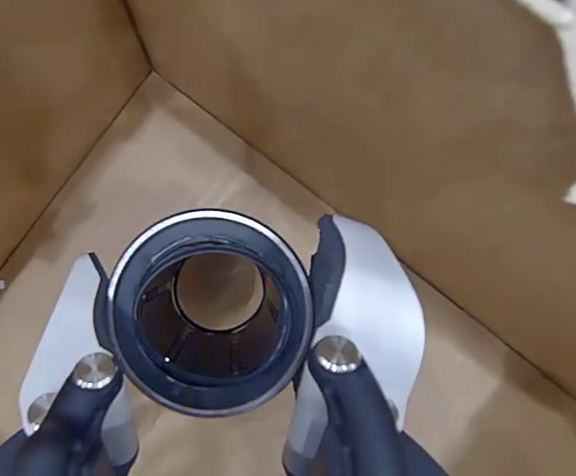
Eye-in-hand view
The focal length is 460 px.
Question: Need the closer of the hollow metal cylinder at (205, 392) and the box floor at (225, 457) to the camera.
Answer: That would be the hollow metal cylinder.

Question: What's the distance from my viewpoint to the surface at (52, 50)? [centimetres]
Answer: Estimated at 12.3 centimetres.

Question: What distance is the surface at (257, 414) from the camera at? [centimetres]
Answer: The surface at (257, 414) sits about 19.4 centimetres away.

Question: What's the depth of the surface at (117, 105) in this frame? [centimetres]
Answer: I'd say 18.5 centimetres.

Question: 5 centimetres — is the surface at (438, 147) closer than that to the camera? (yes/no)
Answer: No.

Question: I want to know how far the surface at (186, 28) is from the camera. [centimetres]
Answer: I'd estimate 13.0 centimetres.

